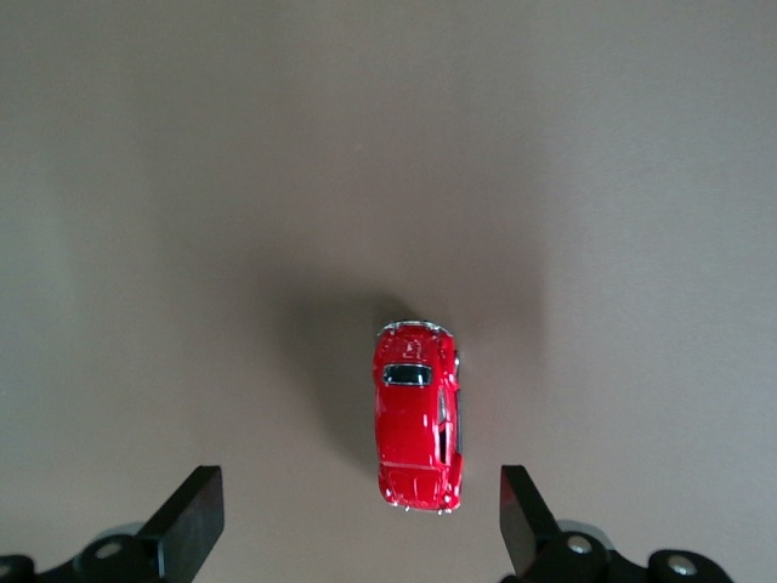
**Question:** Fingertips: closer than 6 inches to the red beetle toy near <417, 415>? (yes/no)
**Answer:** Yes.

